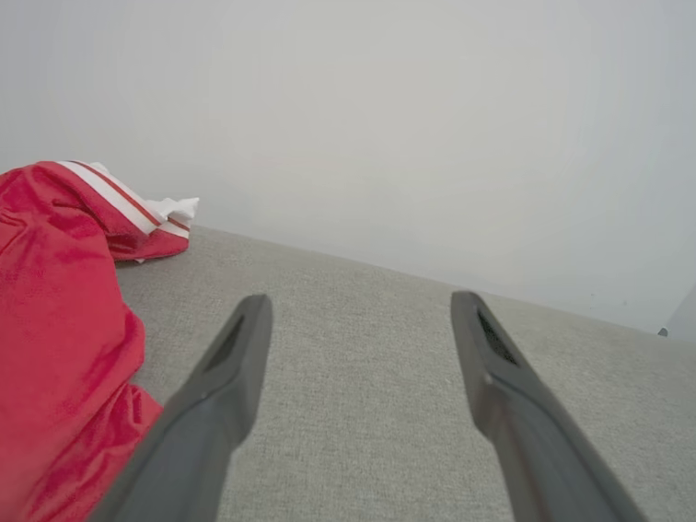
sensor-to-pixel (72, 323) distance: 24.3 centimetres
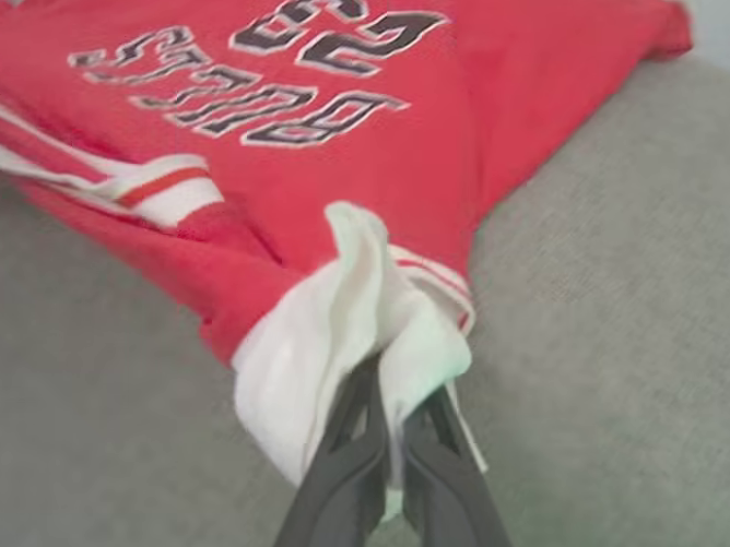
sensor-to-pixel (680, 250) distance: 21.4 centimetres
